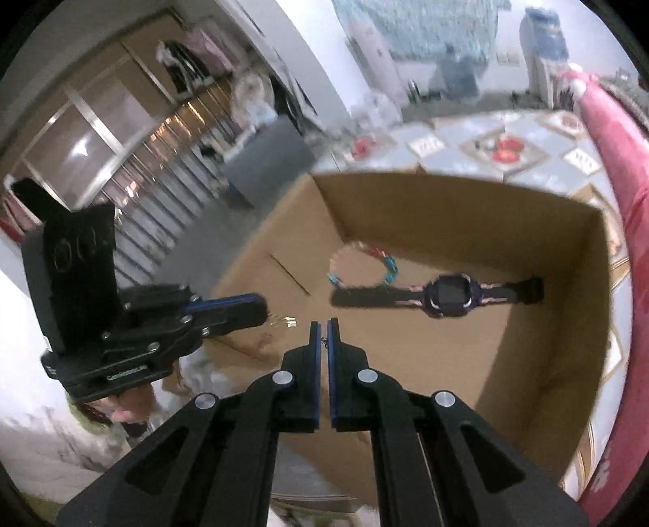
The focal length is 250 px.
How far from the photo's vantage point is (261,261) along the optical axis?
10.15 inches

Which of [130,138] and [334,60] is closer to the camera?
[334,60]

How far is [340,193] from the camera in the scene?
0.911 feet

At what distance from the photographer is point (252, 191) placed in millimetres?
1515

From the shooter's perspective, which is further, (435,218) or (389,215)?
(389,215)

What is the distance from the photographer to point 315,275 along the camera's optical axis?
0.317 m

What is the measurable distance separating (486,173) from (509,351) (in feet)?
0.849

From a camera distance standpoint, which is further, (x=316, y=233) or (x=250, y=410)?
(x=316, y=233)

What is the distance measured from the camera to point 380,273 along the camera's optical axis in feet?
0.937

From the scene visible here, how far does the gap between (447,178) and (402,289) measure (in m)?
0.123

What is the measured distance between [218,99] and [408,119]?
1.952m

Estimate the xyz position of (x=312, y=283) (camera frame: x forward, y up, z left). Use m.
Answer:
(0.316, -0.019, 0.012)

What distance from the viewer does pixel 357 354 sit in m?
0.095

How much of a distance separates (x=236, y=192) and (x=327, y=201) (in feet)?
6.516

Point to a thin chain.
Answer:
[286,321]

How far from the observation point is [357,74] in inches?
60.32

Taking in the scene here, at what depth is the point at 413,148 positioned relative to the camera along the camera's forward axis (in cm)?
40.0

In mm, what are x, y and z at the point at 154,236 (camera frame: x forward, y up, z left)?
(2044, 307, 1638)
